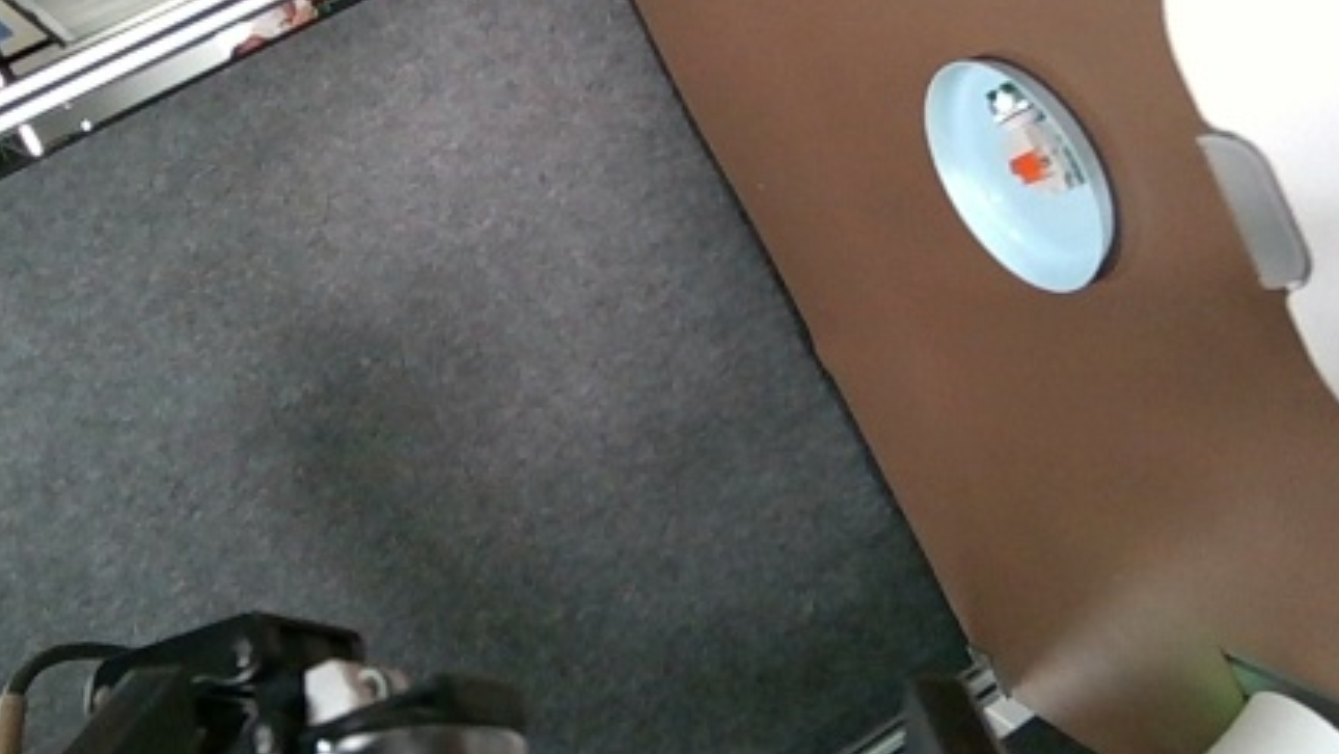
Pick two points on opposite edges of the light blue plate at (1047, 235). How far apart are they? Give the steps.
Real size ≈ 18.0 cm
Edges: (958, 63), (1084, 284)
Size in pixels = √((1084 − 958)² + (284 − 63)²) = 254 px
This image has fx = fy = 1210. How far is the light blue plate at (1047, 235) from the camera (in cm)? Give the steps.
Distance = focal length × real size / size in pixels = 1210 × 18.0 / 254 = 85.7 cm
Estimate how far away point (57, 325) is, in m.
1.38
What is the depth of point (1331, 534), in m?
0.76
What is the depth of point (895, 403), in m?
1.36
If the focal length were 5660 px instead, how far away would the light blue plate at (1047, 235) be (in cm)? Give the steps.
Distance = focal length × real size / size in pixels = 5660 × 18.0 / 254 = 401.1 cm
